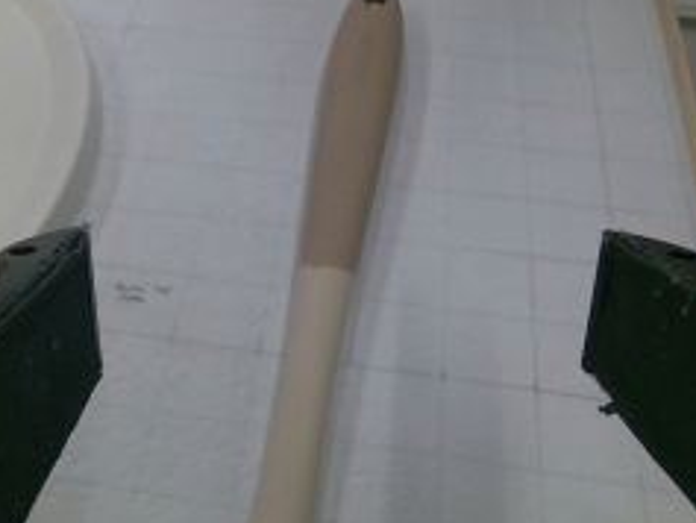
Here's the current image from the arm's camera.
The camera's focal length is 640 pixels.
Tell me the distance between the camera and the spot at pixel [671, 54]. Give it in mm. Estimated at 230mm.
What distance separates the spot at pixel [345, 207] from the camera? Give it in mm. Roughly 179mm from the viewpoint.
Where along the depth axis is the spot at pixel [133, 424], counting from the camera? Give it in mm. 159mm or so.
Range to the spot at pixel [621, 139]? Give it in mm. I'd estimate 210mm.
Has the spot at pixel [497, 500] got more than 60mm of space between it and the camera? yes
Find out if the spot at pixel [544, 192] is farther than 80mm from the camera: yes
